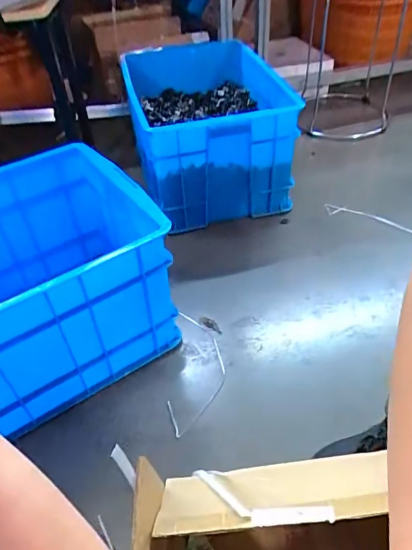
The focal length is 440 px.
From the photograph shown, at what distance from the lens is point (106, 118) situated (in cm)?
154.4

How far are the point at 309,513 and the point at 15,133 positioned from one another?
1587 millimetres

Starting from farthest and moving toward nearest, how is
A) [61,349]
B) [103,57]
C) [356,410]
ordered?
[103,57]
[356,410]
[61,349]

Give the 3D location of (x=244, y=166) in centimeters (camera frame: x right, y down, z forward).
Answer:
(9.4, -26.2, 105.6)

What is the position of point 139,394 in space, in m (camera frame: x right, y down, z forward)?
(-0.124, 0.223, 0.818)

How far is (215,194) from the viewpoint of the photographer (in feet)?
3.76

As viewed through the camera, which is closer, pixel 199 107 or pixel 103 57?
pixel 199 107

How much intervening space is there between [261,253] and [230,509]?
69.4 centimetres

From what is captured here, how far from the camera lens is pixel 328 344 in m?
0.87

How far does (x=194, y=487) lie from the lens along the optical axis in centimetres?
50.5

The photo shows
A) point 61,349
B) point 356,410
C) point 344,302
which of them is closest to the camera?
point 61,349

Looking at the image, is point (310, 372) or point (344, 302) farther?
point (344, 302)

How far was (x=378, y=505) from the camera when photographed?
0.42m

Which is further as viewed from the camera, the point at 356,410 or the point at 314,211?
the point at 314,211

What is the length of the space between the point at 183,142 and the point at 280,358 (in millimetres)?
502

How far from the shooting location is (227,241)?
1074 mm

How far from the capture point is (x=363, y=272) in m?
0.99

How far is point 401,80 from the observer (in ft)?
5.45

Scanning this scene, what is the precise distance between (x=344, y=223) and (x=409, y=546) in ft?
2.97

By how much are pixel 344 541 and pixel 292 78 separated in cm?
144.9

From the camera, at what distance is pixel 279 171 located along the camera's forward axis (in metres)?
1.07

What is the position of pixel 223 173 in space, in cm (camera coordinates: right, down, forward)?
(4.4, -25.1, 107.6)

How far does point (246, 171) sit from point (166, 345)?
18.77 inches
